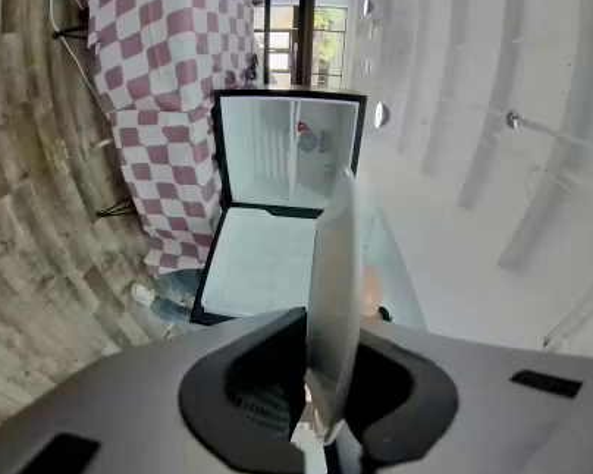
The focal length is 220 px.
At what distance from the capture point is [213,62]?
552mm

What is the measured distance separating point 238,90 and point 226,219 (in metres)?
0.401

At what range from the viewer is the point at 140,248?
1309 millimetres

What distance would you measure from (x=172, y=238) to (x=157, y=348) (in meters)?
0.902

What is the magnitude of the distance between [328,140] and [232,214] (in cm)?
46.9

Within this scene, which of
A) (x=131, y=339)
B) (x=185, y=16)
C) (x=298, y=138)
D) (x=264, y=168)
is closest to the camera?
(x=185, y=16)

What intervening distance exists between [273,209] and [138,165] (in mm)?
495

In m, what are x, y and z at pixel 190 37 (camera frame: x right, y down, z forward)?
(-0.290, -0.505, 0.409)

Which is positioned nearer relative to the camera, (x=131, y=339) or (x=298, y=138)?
(x=298, y=138)

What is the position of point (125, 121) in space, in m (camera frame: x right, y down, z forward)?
(-0.548, -0.345, 0.546)

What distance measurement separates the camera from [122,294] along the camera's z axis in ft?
3.922

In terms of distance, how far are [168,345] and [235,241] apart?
0.650m

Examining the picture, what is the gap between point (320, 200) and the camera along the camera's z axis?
2.679ft

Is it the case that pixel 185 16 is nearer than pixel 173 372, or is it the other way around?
pixel 173 372

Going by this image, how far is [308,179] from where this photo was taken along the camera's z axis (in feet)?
3.042

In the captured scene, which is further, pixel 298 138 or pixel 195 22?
pixel 298 138

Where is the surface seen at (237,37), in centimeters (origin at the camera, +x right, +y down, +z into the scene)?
(-24.9, -76.7, 64.7)

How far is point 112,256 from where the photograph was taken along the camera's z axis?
42.97 inches

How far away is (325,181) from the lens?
92.2cm

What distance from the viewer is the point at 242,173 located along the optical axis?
0.848m

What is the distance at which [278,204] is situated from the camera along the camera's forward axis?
0.794 m

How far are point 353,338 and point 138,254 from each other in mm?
1608

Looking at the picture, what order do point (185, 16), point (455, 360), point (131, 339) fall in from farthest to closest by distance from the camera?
point (131, 339) → point (185, 16) → point (455, 360)
